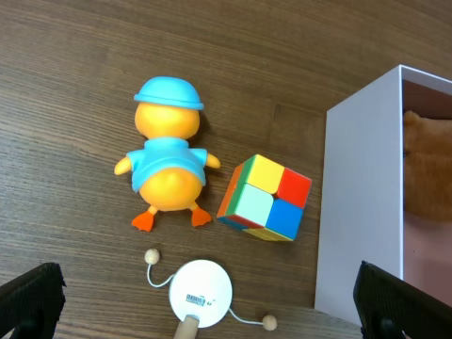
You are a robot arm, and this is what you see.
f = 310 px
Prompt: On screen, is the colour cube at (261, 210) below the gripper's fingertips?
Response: No

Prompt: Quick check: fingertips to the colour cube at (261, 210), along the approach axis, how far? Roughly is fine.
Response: Approximately 11 centimeters

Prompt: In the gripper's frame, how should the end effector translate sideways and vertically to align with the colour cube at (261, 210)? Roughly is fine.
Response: Right by 4 centimeters / down by 5 centimeters

